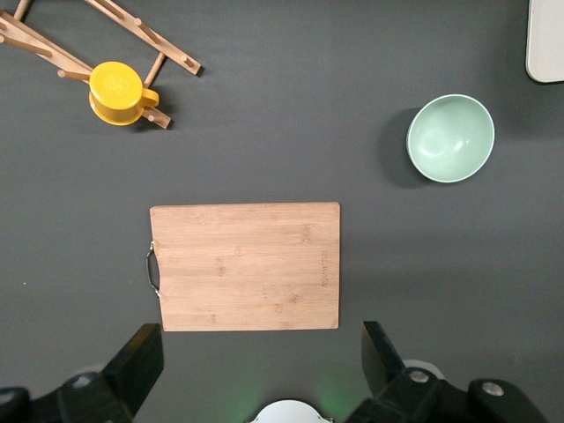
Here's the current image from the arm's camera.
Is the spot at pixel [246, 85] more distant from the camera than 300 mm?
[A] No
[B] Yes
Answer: B
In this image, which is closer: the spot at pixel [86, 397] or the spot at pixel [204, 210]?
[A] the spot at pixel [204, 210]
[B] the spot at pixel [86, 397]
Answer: B
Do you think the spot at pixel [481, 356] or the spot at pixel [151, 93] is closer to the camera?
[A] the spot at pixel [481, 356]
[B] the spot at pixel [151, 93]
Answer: B
